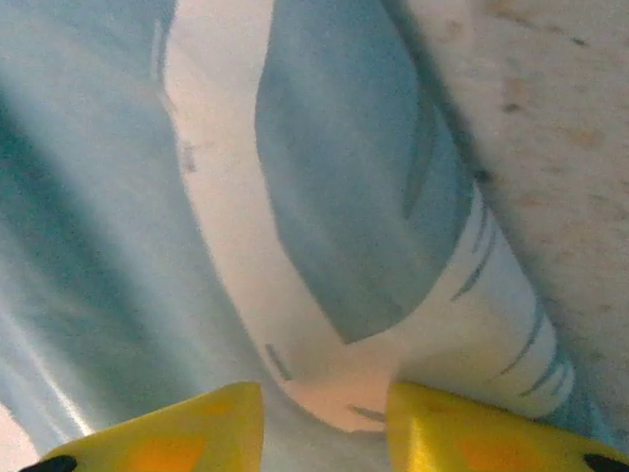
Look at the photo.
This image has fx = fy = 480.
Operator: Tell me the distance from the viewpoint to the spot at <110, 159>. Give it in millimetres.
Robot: Looks like 95 millimetres.
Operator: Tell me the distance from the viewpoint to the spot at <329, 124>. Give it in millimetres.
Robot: Looks like 74 millimetres.
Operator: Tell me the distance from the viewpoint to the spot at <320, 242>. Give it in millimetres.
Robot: Looks like 82 millimetres.
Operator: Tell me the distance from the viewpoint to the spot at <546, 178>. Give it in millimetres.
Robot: Looks like 67 millimetres.
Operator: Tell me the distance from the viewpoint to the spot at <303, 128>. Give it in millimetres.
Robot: Looks like 75 millimetres.
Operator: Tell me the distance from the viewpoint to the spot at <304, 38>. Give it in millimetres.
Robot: Looks like 71 millimetres.
